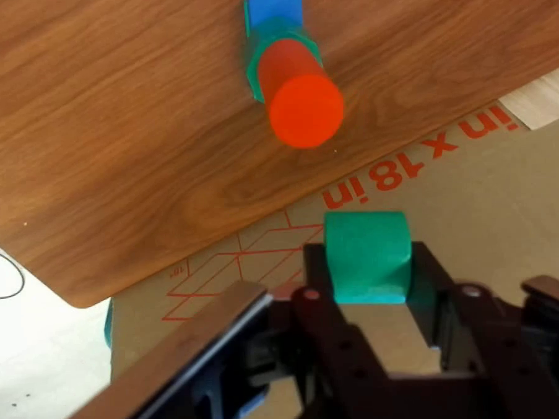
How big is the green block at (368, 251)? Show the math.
True span: about 3.3 cm
Opposite edges: (368, 212), (368, 303)
Apparent span = 303 - 212 = 91 px
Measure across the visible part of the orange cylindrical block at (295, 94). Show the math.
True span: about 2.7 cm
Opposite edges: (268, 114), (325, 73)
Apparent span = sqrt((325 - 268)^2 + (114 - 73)^2) = 70 px
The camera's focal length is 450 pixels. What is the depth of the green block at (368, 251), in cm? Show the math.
Depth = focal length * true span / apparent span = 450 * 3.3 / 91 = 16.3 cm
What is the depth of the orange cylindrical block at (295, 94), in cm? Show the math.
Depth = focal length * true span / apparent span = 450 * 2.7 / 70 = 17.4 cm
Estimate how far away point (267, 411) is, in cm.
28.8
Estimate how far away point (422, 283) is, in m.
0.149
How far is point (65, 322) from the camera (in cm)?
138.3
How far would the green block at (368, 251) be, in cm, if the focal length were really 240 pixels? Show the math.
Depth = focal length * true span / apparent span = 240 * 3.3 / 91 = 8.7 cm
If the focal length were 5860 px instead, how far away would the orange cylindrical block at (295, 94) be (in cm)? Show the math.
Depth = focal length * true span / apparent span = 5860 * 2.7 / 70 = 226.0 cm
